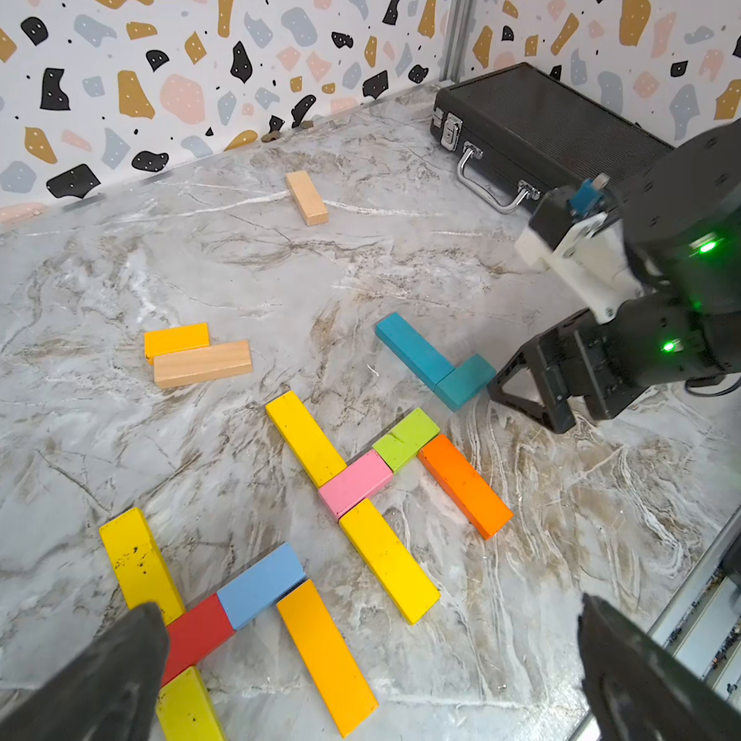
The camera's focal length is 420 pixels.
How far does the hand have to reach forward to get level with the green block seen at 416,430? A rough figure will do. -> 0.26 m
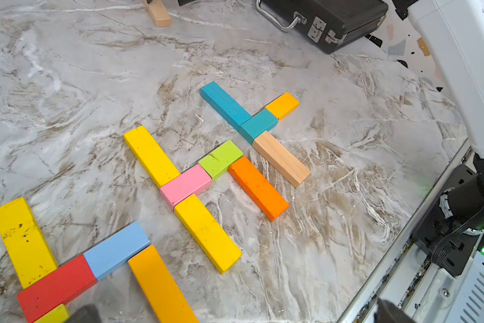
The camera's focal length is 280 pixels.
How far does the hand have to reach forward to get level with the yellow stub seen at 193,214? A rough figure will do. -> 0.20 m
